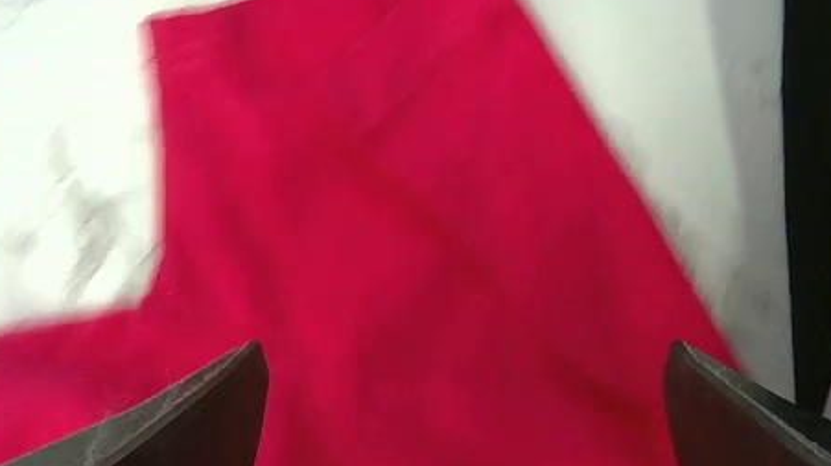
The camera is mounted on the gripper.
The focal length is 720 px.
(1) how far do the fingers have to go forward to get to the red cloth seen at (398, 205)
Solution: I'd say 7.6 cm.
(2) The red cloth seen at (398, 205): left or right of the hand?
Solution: From what I can see, left.
